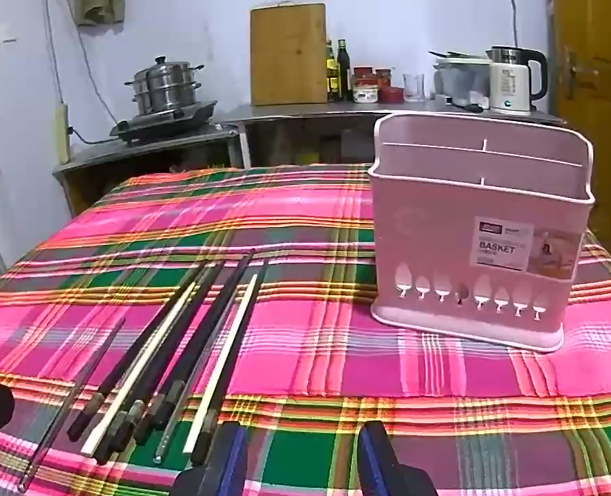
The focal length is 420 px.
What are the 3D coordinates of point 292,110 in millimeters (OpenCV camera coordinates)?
(-45, -494, 1460)

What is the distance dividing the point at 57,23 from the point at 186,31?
0.559m

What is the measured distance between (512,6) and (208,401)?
1.924m

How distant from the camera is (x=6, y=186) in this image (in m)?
1.178

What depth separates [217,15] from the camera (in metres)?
1.597

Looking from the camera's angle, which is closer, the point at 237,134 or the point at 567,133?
the point at 567,133

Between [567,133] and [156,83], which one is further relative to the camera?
[156,83]

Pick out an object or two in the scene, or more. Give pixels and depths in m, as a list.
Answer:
- pink utensil basket [479,238]: 0.249 m

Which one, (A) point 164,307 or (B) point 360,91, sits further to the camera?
(B) point 360,91

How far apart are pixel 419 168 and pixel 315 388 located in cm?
16.5

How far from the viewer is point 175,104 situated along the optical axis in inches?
57.96

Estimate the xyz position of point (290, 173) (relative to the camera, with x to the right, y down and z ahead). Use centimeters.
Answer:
(-2.5, -12.5, 69.6)

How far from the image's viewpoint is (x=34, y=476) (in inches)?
7.43

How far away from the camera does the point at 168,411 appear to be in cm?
23.3

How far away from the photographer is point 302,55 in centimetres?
159.6

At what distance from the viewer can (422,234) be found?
0.266 metres

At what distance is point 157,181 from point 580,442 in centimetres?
77.2

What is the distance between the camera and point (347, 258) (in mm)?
399
